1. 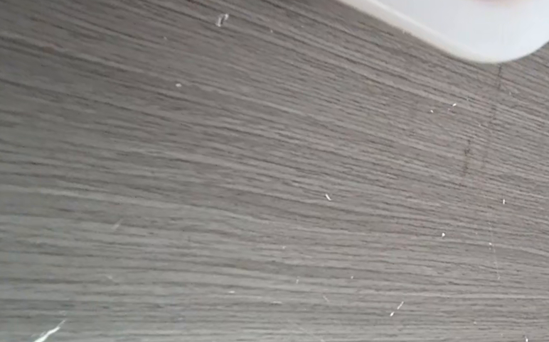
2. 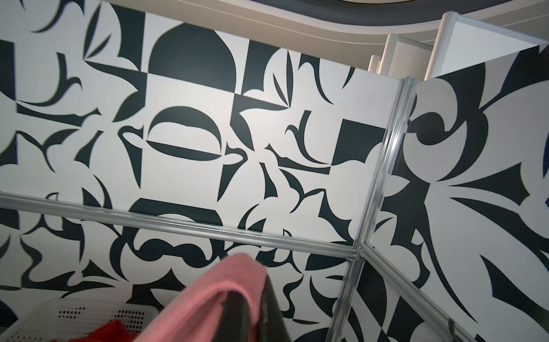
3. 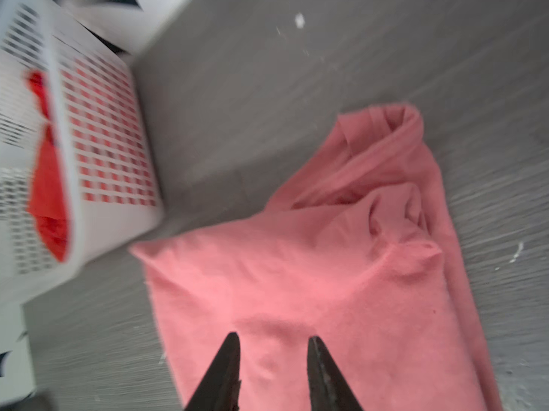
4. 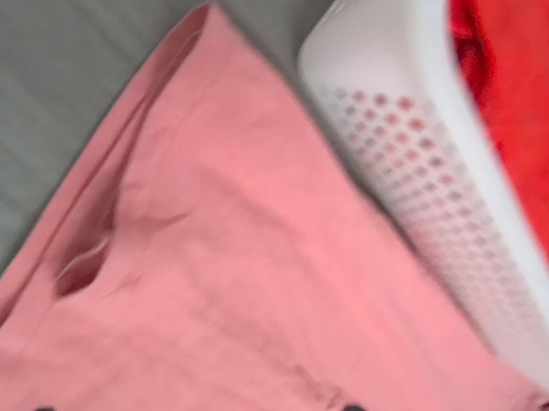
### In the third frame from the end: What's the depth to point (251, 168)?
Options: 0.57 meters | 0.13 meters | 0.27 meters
0.57 meters

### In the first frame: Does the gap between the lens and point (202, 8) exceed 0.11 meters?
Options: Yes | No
Yes

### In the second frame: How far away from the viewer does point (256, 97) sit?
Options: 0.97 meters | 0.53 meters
0.53 meters

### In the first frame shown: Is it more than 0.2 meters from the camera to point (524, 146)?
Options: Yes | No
Yes

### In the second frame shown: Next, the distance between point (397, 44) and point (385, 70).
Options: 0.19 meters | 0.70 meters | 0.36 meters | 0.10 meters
0.10 meters

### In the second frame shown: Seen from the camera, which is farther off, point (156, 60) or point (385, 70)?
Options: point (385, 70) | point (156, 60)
point (385, 70)

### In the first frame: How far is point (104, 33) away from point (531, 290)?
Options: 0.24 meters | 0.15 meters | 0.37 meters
0.24 meters

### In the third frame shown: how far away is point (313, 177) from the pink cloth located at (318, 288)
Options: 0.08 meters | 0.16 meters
0.08 meters

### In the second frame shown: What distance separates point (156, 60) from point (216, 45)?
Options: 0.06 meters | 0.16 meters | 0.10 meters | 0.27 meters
0.16 meters

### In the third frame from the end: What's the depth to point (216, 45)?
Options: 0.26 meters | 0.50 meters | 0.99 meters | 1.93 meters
0.50 meters

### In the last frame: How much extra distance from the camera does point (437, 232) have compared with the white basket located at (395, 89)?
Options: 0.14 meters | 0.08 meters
0.08 meters

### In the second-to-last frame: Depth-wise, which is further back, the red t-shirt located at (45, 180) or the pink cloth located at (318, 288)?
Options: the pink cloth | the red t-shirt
the red t-shirt

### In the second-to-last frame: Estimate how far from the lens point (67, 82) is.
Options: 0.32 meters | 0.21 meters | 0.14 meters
0.21 meters

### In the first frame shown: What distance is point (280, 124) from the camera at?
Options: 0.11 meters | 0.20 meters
0.20 meters

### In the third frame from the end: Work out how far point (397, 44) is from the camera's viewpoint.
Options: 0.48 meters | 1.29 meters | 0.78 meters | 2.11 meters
0.78 meters

